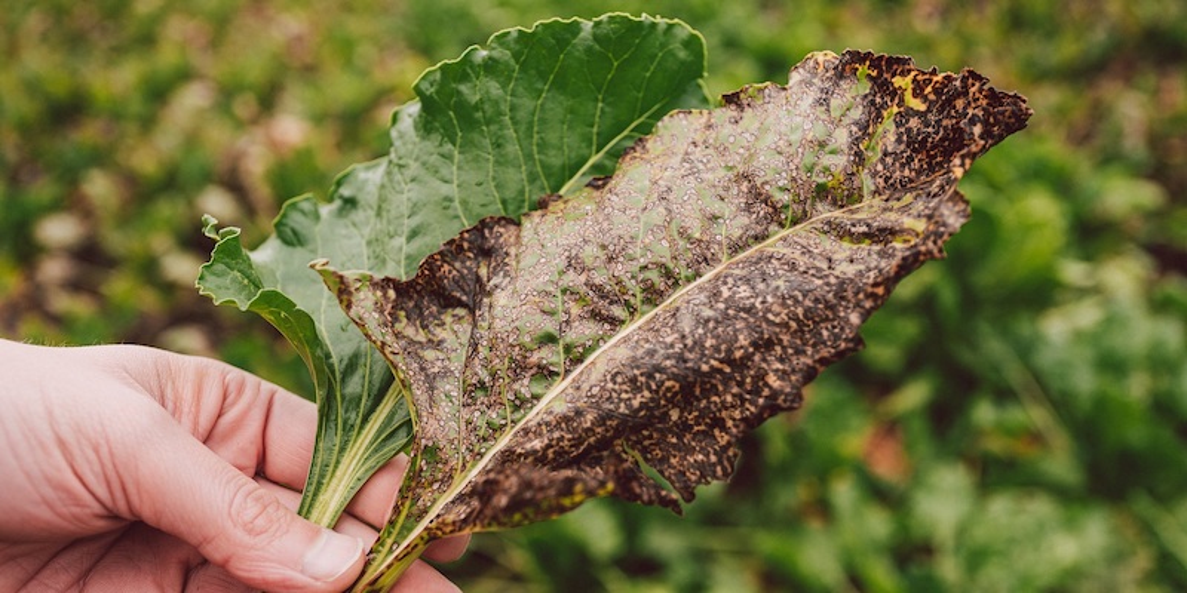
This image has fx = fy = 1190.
Depth reading at the brown necrotic leaf tissue @ <672, 295>?
A: 14.1 centimetres B: 29.6 centimetres
B
What's the distance from my viewpoint to the green leaf portion @ <438, 193>?
A: 16.1 centimetres B: 3.8 centimetres C: 33.2 centimetres D: 7.8 centimetres
C
Straight-line distance, the green leaf portion @ <438, 193> to the leaf midrib @ <588, 362>?
A: 7.1 centimetres B: 4.3 centimetres C: 2.6 centimetres D: 11.8 centimetres
A
If you stretched a string from the brown necrotic leaf tissue @ <672, 295> straight to the spot at pixel <580, 433>, how long would it be?
A: 7.1 centimetres B: 4.1 centimetres
B
Could you estimate how far the leaf midrib @ <588, 362> is from the camera?
A: 15.7 centimetres B: 8.3 centimetres C: 29.7 centimetres
C
